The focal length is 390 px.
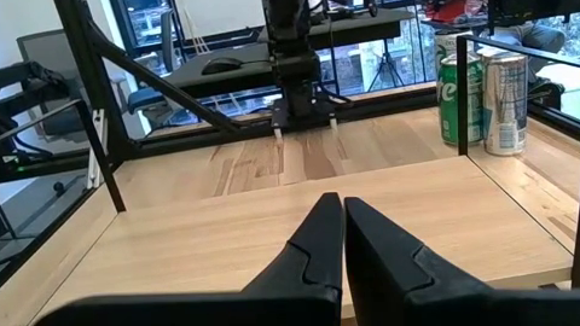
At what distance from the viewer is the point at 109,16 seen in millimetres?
3371

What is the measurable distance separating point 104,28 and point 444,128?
3456 mm

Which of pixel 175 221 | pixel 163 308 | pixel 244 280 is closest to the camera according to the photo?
pixel 163 308

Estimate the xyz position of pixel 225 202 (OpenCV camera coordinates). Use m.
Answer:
(-0.071, 0.043, 0.442)

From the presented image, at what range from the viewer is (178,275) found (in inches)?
12.73

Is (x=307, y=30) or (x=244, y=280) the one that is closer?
(x=244, y=280)

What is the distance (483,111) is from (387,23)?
26.79 inches

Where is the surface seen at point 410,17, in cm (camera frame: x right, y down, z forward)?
(35.4, -42.8, 110.9)

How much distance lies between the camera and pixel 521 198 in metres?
0.416

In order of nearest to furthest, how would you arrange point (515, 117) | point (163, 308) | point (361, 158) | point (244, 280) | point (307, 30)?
point (163, 308), point (244, 280), point (515, 117), point (361, 158), point (307, 30)

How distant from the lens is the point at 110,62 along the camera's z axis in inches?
29.97

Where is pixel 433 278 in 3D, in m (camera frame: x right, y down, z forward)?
(0.023, 0.018, 0.062)

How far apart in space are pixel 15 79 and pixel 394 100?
77.7cm

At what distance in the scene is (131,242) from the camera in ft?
1.272

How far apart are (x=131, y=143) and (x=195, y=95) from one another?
0.416 m

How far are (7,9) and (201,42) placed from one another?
1.393 meters

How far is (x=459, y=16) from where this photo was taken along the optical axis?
2558 mm

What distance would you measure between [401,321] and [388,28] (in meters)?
1.157

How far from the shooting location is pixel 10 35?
296.3 centimetres

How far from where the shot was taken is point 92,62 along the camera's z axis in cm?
70.5

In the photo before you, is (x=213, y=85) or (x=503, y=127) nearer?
(x=503, y=127)

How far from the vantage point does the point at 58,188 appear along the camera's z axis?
10.104 ft

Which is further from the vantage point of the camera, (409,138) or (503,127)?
(409,138)
